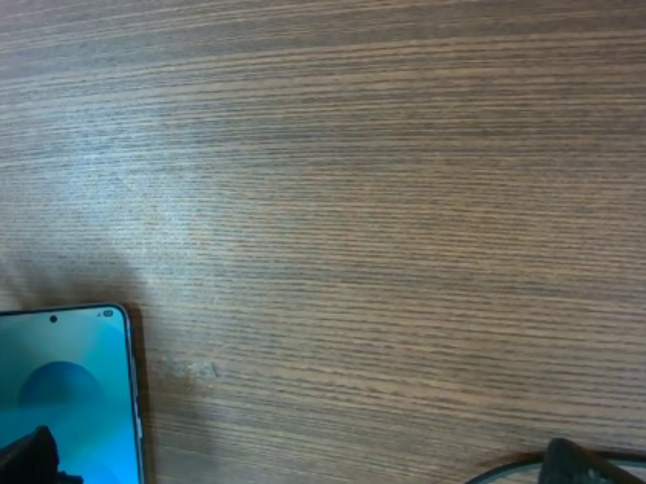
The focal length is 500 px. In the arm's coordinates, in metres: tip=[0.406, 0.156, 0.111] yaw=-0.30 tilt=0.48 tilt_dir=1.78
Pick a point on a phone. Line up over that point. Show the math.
Phone: at (59, 368)
Where the gripper would land: (373, 357)
Error right in the picture ≈ -0.144 m
Error up in the picture ≈ -0.009 m
Picture right, in the arm's axes = (cos(yaw), sin(yaw)) = (cos(-0.30), sin(-0.30)) = (0.955, -0.296)
Picture up, in the arm's axes = (-sin(yaw), cos(yaw)) = (0.296, 0.955)
Move = error right × picture right + error up × picture up = -0.144 × (0.955, -0.296) + (-0.009) × (0.296, 0.955) = (-0.140, 0.034) m
Target = tip + move = (0.406, 0.156) + (-0.140, 0.034) = (0.266, 0.190) m
Length of the move = √((-0.140)² + 0.034²) = 0.144 m
Already lined up (within 0.02 m)? 0.144 ≥ 0.02, so no
